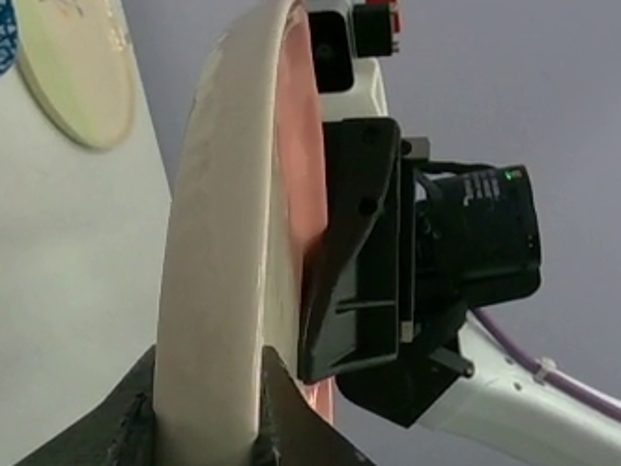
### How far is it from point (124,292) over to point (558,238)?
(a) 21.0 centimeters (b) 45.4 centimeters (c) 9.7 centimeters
(b)

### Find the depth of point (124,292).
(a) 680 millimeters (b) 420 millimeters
(a)

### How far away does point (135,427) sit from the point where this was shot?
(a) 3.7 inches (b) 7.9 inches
(a)

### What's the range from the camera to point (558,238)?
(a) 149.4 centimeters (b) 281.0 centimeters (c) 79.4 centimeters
(c)

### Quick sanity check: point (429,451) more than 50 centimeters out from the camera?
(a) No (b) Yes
(b)

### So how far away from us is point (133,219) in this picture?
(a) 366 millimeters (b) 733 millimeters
(b)

